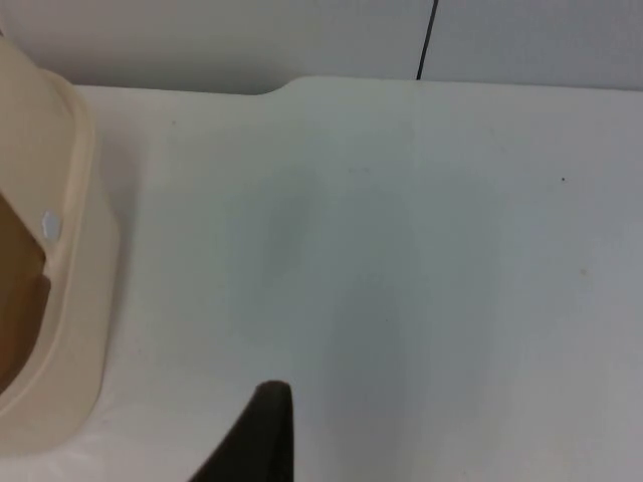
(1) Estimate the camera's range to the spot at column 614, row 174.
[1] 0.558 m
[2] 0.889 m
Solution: 1
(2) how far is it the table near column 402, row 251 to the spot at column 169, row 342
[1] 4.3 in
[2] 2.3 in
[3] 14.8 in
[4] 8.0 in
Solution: 4
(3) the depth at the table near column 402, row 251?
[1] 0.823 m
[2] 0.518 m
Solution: 2
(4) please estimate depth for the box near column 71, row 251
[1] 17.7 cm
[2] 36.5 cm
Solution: 2
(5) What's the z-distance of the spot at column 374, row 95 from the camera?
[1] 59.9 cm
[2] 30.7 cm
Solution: 1
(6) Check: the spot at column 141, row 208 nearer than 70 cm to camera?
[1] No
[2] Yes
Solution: 2
